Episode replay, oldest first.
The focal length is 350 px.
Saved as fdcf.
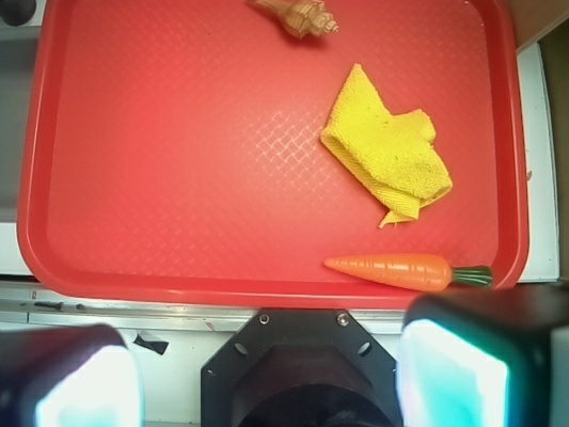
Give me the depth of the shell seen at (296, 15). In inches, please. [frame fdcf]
10.6 inches
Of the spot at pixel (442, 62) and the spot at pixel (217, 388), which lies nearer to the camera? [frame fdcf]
the spot at pixel (217, 388)
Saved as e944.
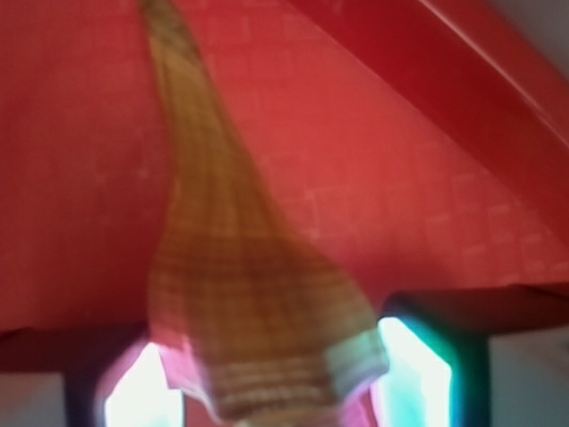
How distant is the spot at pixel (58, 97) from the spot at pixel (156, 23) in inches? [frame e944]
1.0 inches
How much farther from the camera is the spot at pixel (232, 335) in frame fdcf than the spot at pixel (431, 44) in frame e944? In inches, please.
7.6 inches
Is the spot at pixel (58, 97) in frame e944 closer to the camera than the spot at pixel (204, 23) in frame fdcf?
yes
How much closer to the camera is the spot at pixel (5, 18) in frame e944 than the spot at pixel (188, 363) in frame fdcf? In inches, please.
8.5 inches
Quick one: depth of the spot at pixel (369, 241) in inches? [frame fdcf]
11.4 inches
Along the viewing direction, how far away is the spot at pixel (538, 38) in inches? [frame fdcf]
11.2 inches
